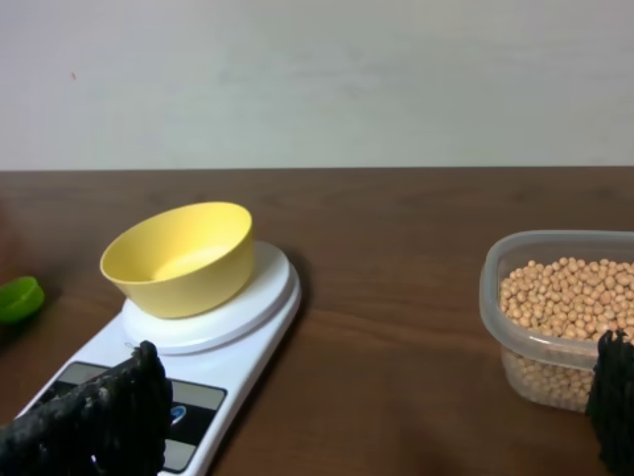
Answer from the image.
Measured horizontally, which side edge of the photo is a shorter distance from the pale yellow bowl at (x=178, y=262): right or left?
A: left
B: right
A

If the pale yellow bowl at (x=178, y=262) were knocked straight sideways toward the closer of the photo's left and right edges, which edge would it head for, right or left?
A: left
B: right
A

